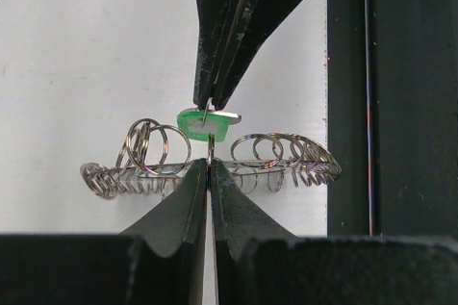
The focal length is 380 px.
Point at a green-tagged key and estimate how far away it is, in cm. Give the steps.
Position in the image: (192, 120)
Opposite edges: (177, 122), (227, 128)
Span in the image = √((227 - 177)² + (128 - 122)²) = 50 px
Real span ≈ 2.1 cm
Depth = focal length · real span / span in the image = 380 · 2.1 / 50 = 16.0 cm
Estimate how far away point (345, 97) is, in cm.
30.1
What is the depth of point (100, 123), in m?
0.302
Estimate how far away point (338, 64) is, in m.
0.306
